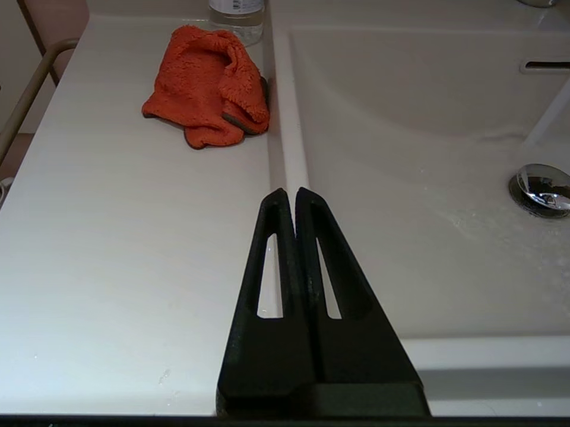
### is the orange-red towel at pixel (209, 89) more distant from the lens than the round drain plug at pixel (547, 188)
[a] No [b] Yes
[a]

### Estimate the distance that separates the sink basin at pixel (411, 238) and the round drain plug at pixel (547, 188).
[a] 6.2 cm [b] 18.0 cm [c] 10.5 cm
[b]

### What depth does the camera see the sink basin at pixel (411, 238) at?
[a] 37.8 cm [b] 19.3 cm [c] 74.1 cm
[a]

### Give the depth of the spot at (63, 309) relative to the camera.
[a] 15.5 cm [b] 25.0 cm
[b]

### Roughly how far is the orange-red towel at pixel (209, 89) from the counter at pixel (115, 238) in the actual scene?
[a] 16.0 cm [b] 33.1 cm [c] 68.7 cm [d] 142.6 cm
[a]

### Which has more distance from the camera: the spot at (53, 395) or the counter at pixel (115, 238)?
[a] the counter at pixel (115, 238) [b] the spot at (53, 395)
[a]

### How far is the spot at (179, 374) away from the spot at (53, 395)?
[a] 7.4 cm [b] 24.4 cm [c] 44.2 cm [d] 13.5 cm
[a]

